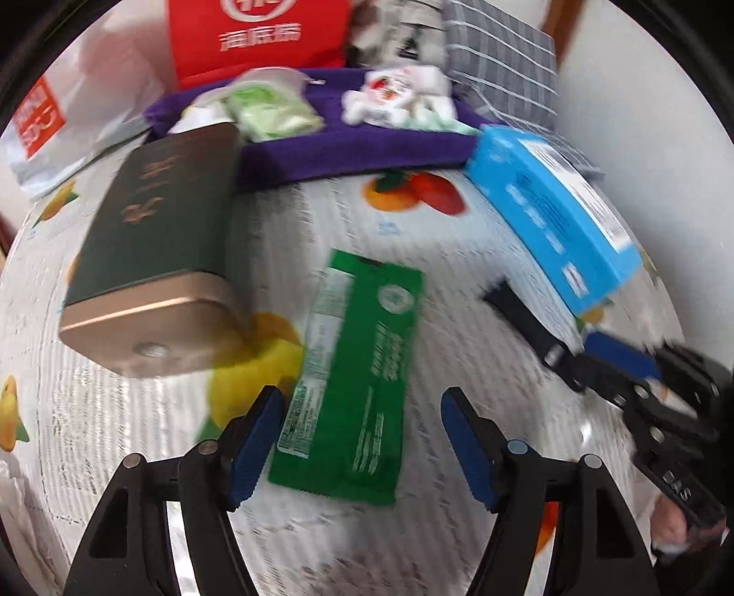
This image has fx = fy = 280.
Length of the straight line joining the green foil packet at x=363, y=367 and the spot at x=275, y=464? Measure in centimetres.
5.9 cm
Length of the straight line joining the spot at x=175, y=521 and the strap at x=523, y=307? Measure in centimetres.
23.2 cm
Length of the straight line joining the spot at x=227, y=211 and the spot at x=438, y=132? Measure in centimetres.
17.6 cm
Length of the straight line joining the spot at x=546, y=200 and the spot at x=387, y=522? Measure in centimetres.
21.4 cm
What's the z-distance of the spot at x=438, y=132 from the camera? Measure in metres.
0.181 m
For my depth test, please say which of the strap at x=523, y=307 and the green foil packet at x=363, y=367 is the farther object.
The strap
